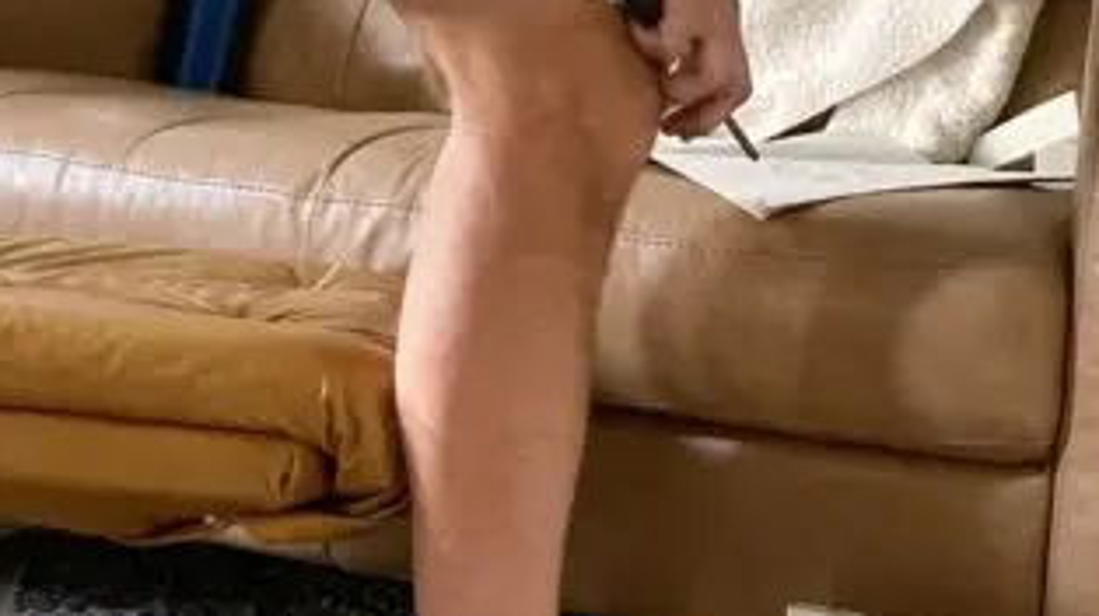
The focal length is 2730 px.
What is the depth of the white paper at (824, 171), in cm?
175.6
